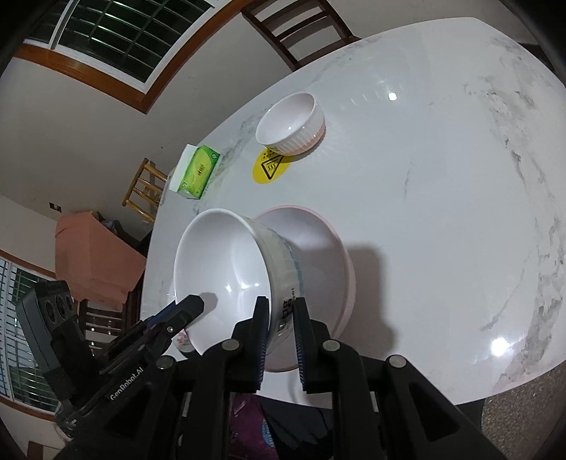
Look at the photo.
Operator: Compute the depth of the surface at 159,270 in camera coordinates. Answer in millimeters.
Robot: 586 millimeters from the camera.
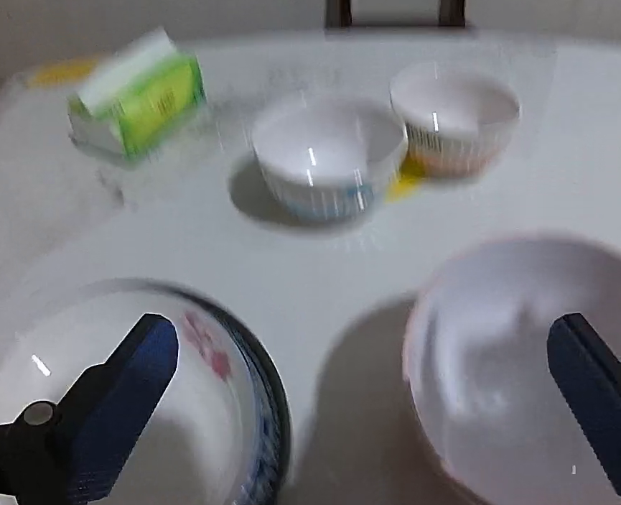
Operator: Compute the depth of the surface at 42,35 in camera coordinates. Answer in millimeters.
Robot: 1029 millimeters from the camera.
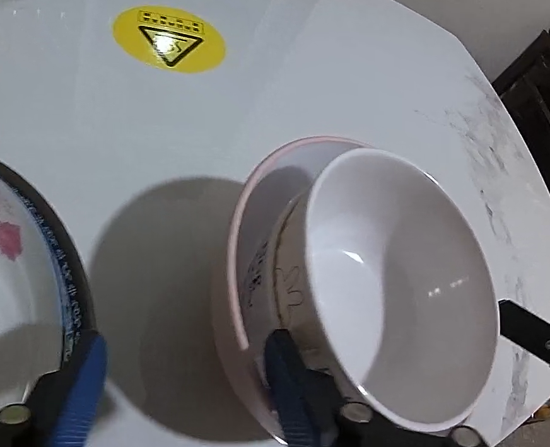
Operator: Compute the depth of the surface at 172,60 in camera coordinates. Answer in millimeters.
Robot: 281 millimeters from the camera.
